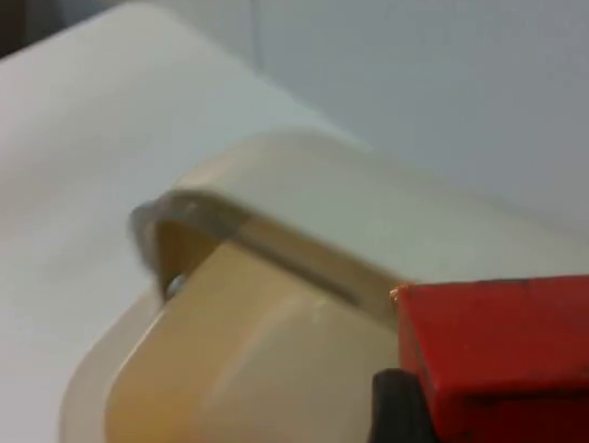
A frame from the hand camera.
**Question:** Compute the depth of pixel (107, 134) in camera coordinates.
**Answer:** 67.9 cm

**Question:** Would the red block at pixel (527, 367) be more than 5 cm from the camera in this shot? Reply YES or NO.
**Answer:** YES

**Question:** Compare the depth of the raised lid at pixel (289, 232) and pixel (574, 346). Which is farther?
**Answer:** The raised lid at pixel (289, 232)

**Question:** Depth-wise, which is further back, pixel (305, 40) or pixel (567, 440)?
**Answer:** Pixel (305, 40)

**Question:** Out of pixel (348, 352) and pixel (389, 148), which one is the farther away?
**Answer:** Pixel (389, 148)

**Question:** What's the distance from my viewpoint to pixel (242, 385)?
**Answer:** 50.4 cm

